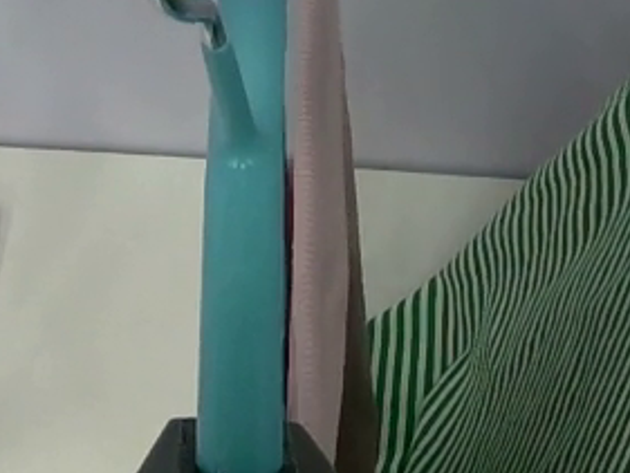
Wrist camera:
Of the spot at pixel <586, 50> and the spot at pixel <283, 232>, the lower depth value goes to the spot at pixel <283, 232>.
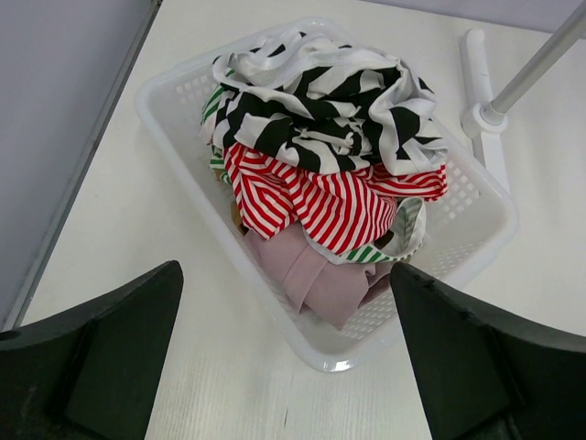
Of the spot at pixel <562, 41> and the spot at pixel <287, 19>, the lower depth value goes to the spot at pixel <562, 41>.
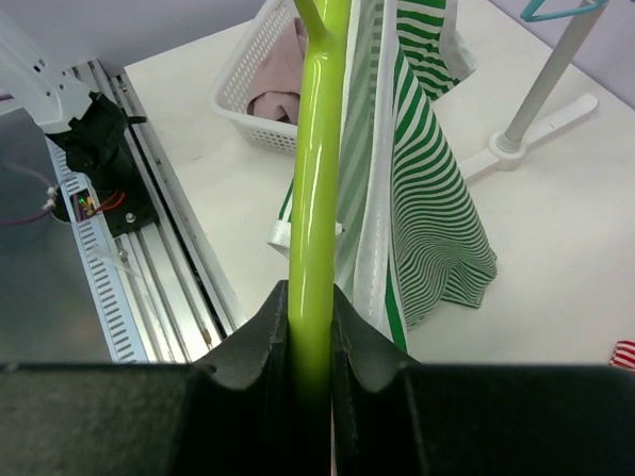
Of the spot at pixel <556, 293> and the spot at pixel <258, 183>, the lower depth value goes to the spot at pixel <556, 293>.
